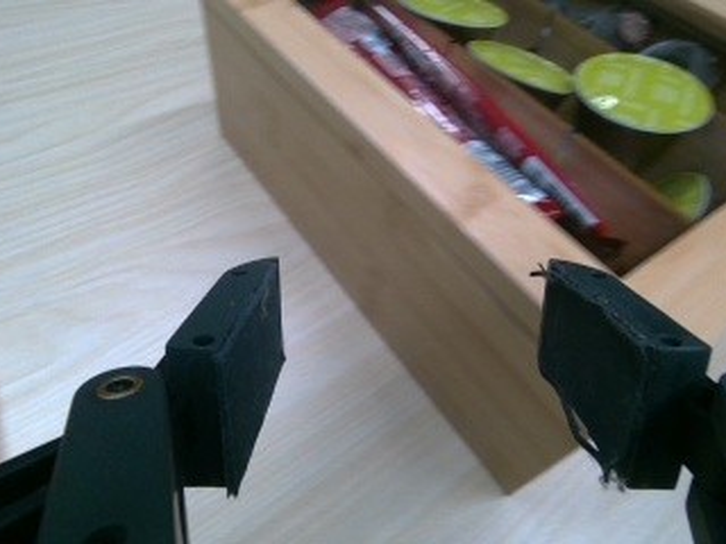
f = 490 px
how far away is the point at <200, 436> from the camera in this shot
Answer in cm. 7 cm
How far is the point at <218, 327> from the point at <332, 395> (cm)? 12 cm
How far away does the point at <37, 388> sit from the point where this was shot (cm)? 18 cm
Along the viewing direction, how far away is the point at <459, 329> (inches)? 6 in
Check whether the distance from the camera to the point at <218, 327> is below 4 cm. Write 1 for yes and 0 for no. 0
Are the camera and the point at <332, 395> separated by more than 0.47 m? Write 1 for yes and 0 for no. 0
